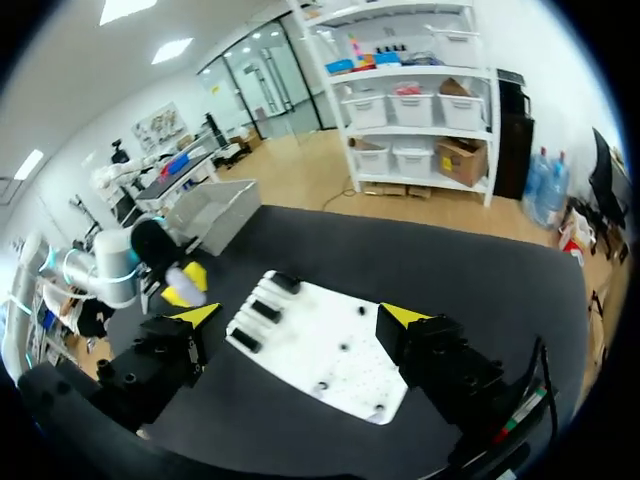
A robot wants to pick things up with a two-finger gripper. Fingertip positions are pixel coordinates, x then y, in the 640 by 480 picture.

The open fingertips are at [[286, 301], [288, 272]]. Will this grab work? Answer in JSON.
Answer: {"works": true}

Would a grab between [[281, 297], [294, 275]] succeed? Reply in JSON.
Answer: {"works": true}

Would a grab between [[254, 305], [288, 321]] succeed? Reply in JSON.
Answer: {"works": true}

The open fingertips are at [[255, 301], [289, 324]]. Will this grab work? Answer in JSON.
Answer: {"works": true}

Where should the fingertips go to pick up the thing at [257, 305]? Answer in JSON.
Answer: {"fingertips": [[267, 299], [271, 329]]}

